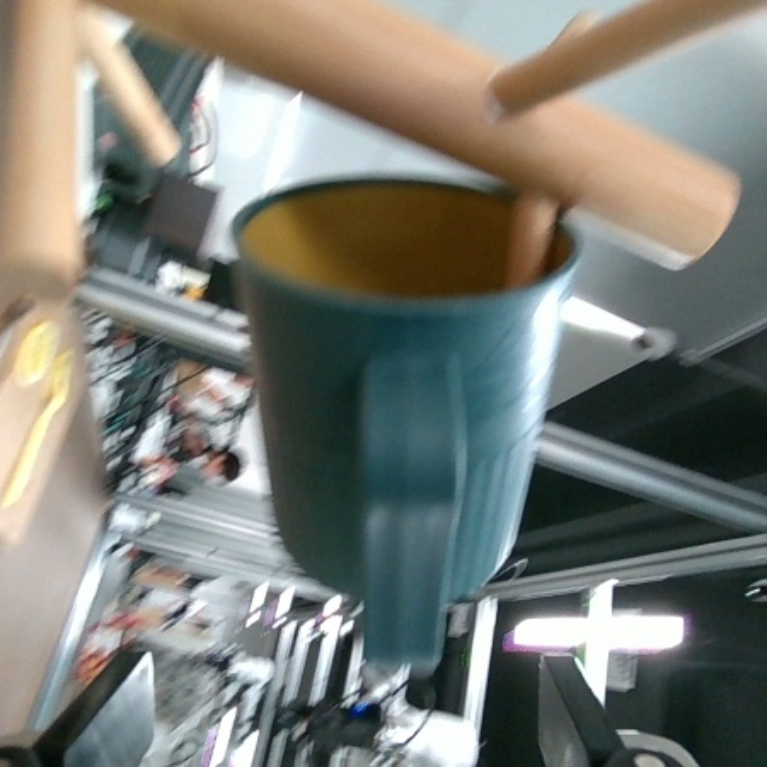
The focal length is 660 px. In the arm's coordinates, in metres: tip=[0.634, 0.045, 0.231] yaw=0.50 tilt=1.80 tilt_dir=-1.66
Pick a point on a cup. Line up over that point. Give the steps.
Cup: at (397, 401)
Going straight down, the gripper lands: left of the image
Gap right in the image ≈ 0.070 m
Gap up in the image ≈ -0.018 m
Image right, in the arm's axes = (cos(yaw), sin(yaw)) = (cos(0.50), sin(0.50)) = (0.878, 0.479)
Image up, in the arm's axes = (-sin(yaw), cos(yaw)) = (-0.479, 0.878)
Move = gap right · image right + gap up · image up = 0.070 · (0.878, 0.479) + (-0.018) · (-0.479, 0.878) = (0.070, 0.018) m
New position = tip + move = (0.634, 0.045) + (0.070, 0.018) = (0.704, 0.063) m
Distance to move = √(0.070² + 0.018²) = 0.072 m
Lined up before the move (within 0.02 m)? 0.072 ≥ 0.02, so no
